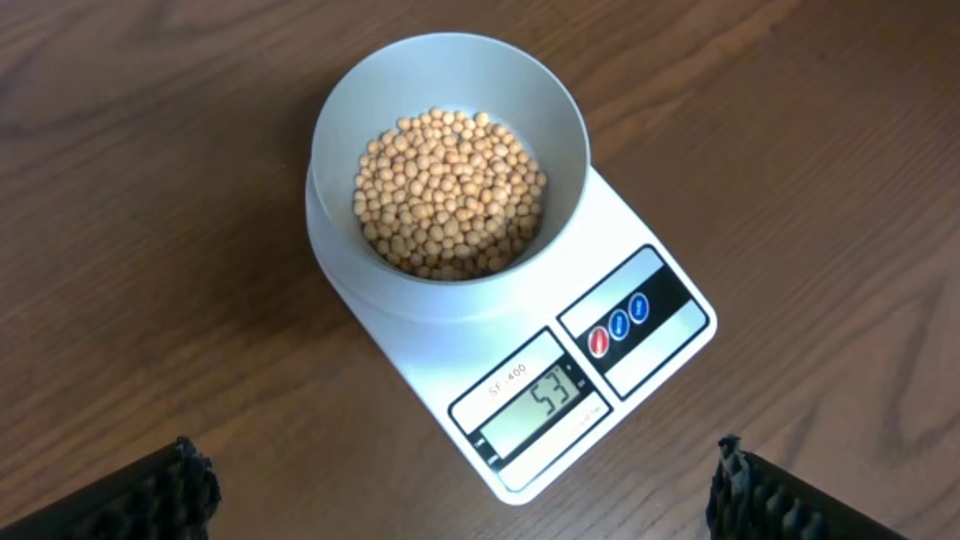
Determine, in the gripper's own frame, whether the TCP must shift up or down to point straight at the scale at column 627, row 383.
The gripper should go down.
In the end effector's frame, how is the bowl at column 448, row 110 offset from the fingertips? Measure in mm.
Shift 9 millimeters left, 35 millimeters up and 219 millimeters forward.
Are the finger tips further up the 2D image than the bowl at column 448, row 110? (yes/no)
No.
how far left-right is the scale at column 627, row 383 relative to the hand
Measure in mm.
Roughly 83 millimeters right for the scale at column 627, row 383.
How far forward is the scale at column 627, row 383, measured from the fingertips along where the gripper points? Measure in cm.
About 15.7 centimeters.
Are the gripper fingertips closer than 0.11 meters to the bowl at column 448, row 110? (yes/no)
No
